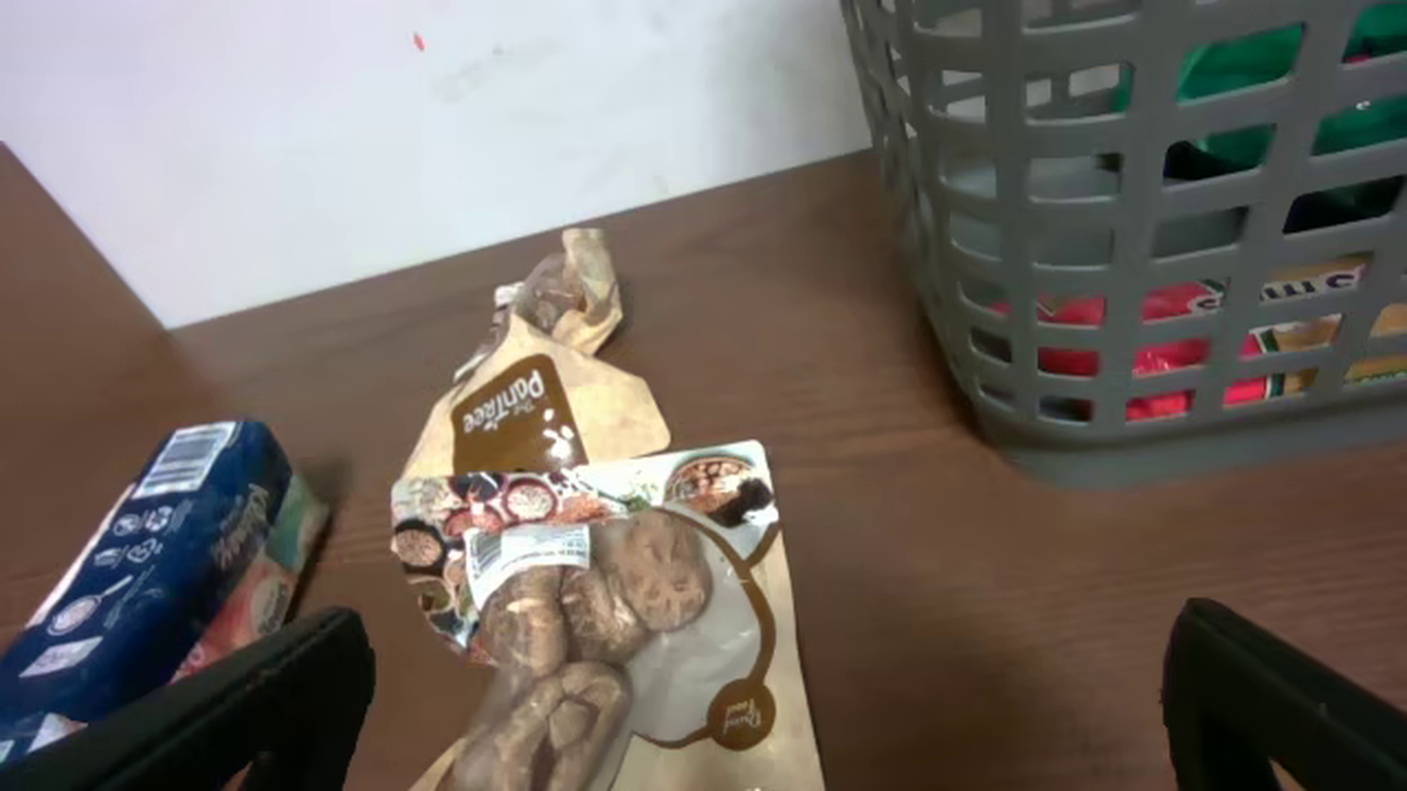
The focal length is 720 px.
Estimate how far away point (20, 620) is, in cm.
39.4
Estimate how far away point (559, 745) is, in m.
0.23
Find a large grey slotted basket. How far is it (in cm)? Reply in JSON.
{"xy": [1003, 128], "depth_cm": 17.7}
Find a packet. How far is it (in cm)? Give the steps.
Pixel: (603, 574)
Edges: (450, 645), (791, 614)
Apparent span = √((791 - 450)² + (645 - 614)²) = 342 px
True span ≈ 12.7 cm
Depth = focal length × true span / apparent span = 720 × 12.7 / 342 = 26.7 cm
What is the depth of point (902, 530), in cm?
29.4
